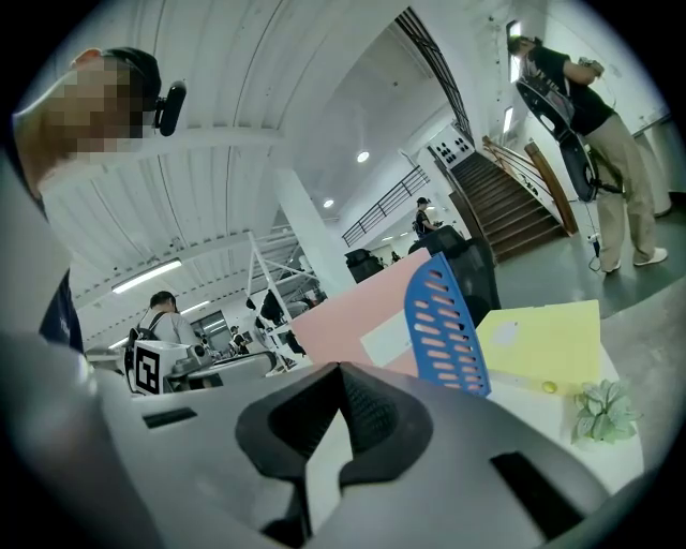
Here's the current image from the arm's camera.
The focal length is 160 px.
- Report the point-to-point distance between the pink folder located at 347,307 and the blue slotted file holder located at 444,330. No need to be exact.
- 15cm
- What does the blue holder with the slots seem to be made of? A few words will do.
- Blue molded plastic
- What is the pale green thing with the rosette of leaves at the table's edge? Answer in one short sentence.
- It is a small succulent plant, possibly an artificial one.
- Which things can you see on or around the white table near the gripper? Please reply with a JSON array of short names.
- ["pink folder", "blue slotted file holder", "yellow folder", "green succulent plant"]
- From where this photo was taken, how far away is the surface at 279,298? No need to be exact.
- 135cm
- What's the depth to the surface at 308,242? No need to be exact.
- 158cm
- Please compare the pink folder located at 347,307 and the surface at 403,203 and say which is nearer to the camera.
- The pink folder located at 347,307
